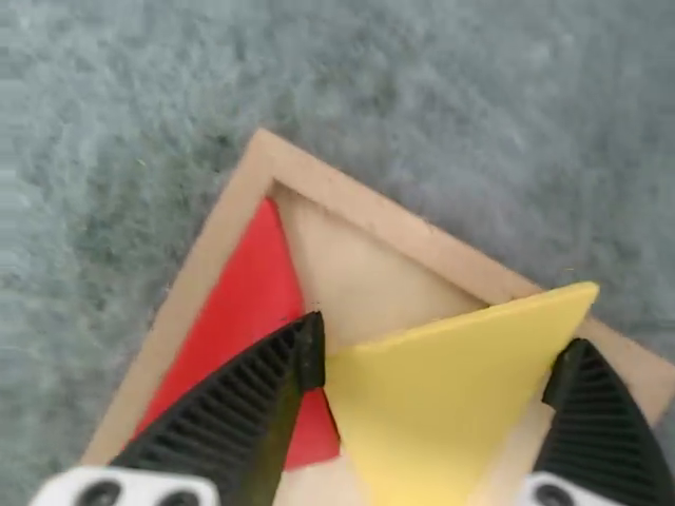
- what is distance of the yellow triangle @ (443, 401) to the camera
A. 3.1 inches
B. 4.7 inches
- B
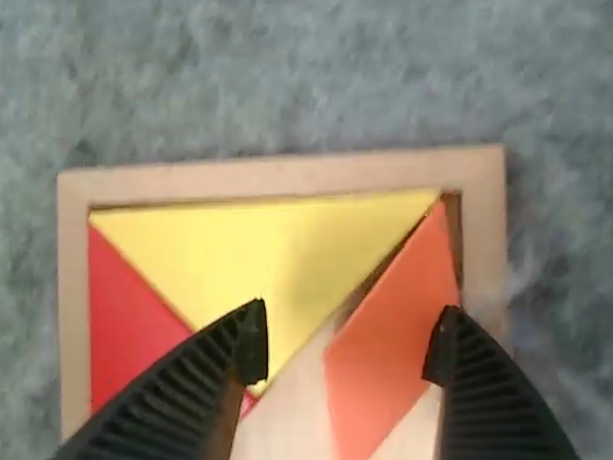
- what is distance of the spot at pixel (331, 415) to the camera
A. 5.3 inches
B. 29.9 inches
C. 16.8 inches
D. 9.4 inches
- A
